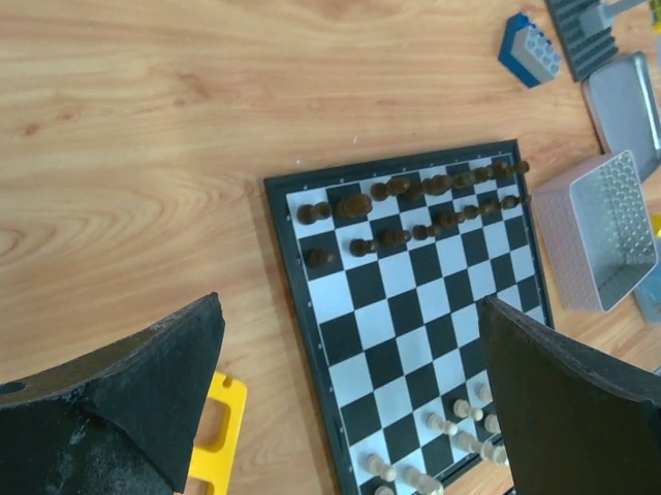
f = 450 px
lens-to-surface at (75, 138) distance (centimetres): 30
estimated depth of the surface at (477, 162) (centimetres): 47
camera-to-surface at (123, 291) distance (centimetres): 31
the surface at (123, 304) observed depth (centimetres): 31
camera-to-surface at (420, 358) distance (centimetres): 41
farthest of the surface at (95, 158) and the surface at (624, 375): surface at (95, 158)
